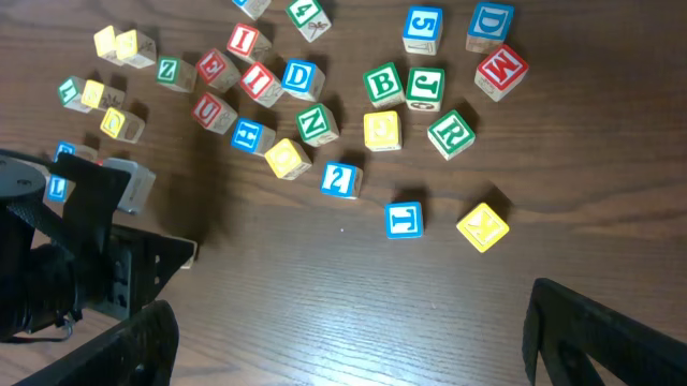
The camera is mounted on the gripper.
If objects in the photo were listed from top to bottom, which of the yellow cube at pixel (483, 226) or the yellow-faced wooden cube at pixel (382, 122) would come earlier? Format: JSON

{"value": "the yellow-faced wooden cube"}

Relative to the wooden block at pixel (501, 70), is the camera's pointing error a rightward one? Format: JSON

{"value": "no"}

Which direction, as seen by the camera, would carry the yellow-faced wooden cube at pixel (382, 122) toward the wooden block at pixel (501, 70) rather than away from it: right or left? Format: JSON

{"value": "right"}

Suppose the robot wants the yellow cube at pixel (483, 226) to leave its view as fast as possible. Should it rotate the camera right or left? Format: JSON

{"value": "left"}

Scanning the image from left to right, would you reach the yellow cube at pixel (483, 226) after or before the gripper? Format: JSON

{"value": "after"}

